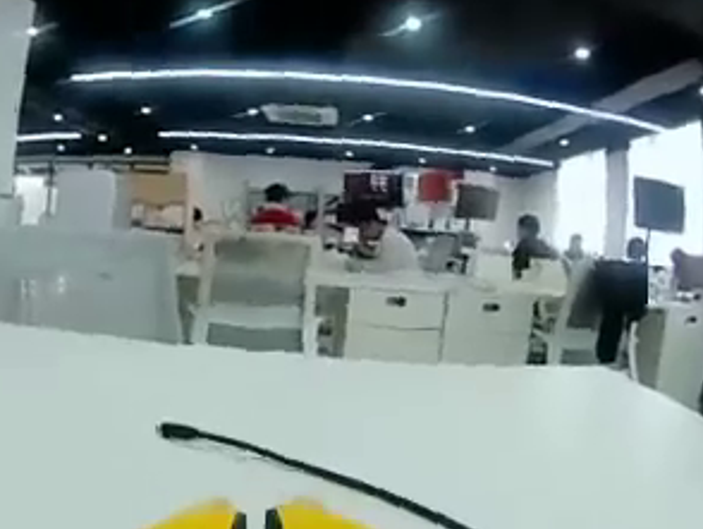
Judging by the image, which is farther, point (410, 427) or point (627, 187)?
point (627, 187)

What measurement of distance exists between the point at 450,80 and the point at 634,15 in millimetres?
2211

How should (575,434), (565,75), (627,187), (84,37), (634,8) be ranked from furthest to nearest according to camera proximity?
(627,187) > (565,75) > (84,37) > (634,8) > (575,434)

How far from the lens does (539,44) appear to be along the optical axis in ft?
13.224

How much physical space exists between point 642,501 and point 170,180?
9.117 feet

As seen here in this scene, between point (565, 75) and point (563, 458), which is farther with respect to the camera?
point (565, 75)

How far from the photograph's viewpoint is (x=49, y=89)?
13.935ft

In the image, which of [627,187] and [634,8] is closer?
[634,8]

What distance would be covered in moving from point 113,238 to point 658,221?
11.736 feet

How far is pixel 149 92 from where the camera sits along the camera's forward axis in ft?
14.622

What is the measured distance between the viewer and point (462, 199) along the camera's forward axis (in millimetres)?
5075

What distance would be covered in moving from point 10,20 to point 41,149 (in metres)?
2.437

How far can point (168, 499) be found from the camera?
0.891ft

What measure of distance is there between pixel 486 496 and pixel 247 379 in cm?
31.9

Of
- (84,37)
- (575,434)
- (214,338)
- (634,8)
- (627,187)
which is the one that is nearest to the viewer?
(575,434)

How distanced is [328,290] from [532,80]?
12.956ft

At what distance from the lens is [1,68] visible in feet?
7.881

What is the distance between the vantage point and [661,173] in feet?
17.261

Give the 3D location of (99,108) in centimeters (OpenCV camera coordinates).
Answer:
(-246.0, -157.3, 441.1)

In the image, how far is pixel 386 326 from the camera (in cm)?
203.9

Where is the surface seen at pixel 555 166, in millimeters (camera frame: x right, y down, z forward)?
(2472, -1130, 5614)

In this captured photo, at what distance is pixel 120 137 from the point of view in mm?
4555

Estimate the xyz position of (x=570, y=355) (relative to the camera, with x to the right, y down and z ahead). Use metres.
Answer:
(0.955, 0.383, 2.015)
